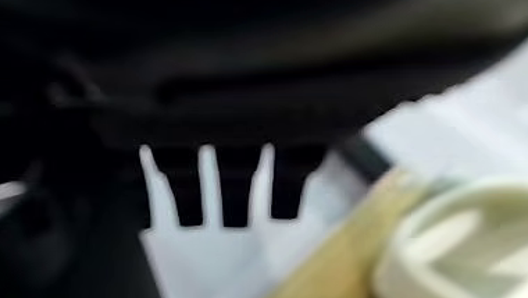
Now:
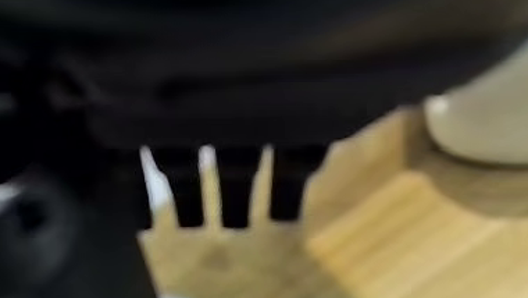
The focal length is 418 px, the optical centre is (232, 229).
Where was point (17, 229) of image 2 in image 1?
on the gripper
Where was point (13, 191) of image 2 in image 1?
on the gripper
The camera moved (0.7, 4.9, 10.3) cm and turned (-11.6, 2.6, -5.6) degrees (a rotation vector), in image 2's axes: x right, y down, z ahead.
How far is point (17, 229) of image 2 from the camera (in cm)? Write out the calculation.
Same point in image 1: it moves with the camera, so can't triangulate
Depth ≈ 5.6 cm
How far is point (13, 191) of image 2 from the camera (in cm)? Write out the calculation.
Same point in image 1: it moves with the camera, so can't triangulate
Depth ≈ 5.6 cm
